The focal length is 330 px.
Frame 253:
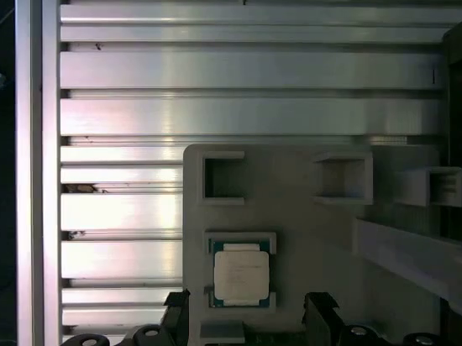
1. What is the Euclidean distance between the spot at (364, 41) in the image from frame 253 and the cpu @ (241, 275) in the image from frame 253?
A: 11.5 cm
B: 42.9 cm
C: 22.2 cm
C
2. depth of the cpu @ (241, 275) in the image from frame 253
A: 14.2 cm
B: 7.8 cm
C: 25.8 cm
C
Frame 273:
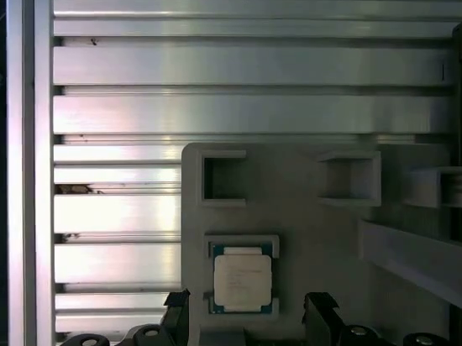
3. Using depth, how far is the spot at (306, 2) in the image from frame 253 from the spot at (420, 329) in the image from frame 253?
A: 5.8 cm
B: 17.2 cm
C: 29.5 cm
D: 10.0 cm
C
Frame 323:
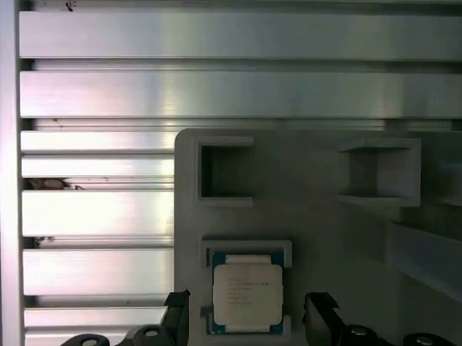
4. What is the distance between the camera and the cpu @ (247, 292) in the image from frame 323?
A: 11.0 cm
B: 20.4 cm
B
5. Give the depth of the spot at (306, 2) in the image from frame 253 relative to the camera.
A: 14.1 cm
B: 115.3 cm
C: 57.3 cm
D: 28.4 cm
D
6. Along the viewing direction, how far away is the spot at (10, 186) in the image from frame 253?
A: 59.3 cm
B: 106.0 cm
B
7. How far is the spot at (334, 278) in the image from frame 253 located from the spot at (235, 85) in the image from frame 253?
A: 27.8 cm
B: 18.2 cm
B
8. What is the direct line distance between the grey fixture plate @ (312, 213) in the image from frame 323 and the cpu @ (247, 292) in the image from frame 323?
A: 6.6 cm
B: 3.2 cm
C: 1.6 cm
A
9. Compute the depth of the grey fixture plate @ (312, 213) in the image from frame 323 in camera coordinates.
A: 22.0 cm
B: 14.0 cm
A
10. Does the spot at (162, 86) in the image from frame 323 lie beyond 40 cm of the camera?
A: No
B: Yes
A
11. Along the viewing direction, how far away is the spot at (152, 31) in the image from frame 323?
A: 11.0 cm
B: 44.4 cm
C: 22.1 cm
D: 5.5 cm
C
